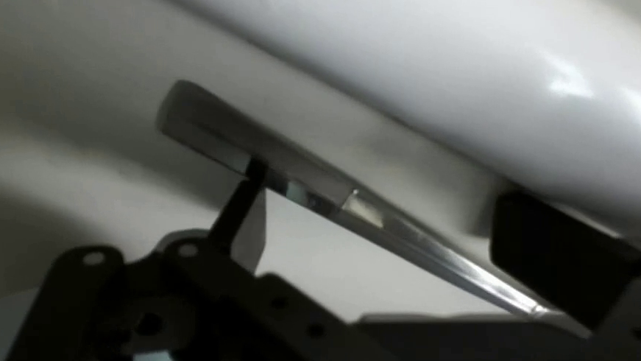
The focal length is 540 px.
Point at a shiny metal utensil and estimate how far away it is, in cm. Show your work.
Pixel: (201, 121)
Edges: (165, 100), (546, 312)
Apparent size = √((546 - 165)² + (312 - 100)²) = 436 px
True size ≈ 13.0 cm
Distance = focal length × true size / apparent size = 540 × 13.0 / 436 = 16.1 cm
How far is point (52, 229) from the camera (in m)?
0.182
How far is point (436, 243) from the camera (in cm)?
15.7
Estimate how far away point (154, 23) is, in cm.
13.4
